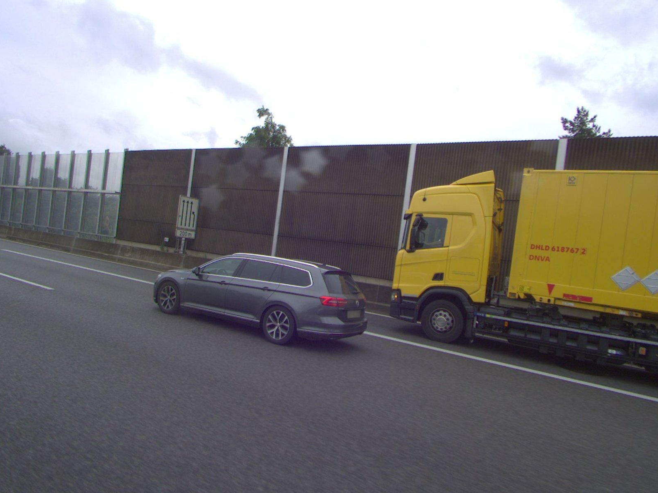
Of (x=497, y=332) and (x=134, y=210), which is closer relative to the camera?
(x=497, y=332)

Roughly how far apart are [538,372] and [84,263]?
17688 mm

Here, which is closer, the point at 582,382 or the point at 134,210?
the point at 582,382

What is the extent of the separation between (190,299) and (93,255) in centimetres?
1821

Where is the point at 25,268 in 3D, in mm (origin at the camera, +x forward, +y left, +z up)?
(12341, 9577, -647)

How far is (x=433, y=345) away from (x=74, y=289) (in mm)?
8674

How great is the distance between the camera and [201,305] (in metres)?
7.76

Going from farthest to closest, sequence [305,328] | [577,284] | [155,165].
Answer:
[155,165] → [577,284] → [305,328]

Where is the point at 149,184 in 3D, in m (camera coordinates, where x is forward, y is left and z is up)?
(23.07, 10.35, 3.44)

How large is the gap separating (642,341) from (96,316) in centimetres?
1004

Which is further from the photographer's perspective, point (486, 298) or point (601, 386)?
point (486, 298)

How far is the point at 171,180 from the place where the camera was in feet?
73.1

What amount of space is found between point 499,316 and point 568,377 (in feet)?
5.77

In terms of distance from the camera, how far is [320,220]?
58.2 ft

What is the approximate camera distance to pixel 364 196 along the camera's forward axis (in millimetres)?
16867

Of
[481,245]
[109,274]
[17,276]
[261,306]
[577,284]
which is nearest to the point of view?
[261,306]

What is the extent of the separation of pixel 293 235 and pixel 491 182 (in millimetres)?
10319

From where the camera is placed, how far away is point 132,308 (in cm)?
819

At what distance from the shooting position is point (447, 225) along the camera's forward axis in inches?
386

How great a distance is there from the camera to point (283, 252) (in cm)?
1848

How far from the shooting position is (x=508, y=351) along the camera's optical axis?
956cm

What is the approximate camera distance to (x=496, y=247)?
9237 millimetres

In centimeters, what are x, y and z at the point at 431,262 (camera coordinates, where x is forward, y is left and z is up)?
(992, -246, -38)
